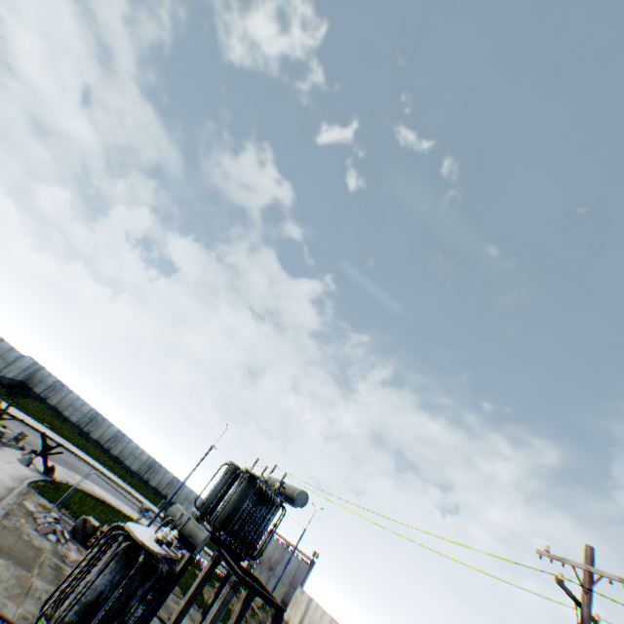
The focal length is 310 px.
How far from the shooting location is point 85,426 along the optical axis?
4447cm

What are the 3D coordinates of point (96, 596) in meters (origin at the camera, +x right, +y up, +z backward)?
(-5.67, -7.47, -8.20)

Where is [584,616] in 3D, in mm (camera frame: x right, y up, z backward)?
(6680, -7469, -7648)

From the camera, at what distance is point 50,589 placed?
10195 mm

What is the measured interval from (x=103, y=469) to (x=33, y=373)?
19711mm

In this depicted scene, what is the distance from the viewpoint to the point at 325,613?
92.3 feet

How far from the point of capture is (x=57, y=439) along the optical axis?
99.6 ft

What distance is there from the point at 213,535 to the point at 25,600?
6462mm

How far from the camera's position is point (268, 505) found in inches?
579

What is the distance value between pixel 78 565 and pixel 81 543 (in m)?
7.95

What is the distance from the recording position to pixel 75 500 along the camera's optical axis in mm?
18469

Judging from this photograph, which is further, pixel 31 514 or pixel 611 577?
pixel 31 514

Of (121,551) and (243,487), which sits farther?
(243,487)

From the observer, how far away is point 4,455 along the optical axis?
674 inches

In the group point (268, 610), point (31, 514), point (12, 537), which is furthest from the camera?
point (268, 610)

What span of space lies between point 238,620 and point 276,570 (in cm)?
3011

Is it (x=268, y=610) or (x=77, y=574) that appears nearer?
(x=77, y=574)

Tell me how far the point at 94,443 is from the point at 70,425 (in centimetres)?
429

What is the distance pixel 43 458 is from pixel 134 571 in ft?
64.4

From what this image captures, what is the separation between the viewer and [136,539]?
888 centimetres

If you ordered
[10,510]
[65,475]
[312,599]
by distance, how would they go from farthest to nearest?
[312,599] > [65,475] > [10,510]

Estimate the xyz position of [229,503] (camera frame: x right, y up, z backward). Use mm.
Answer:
(-3835, -8918, -14523)

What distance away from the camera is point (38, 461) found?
20.5 metres
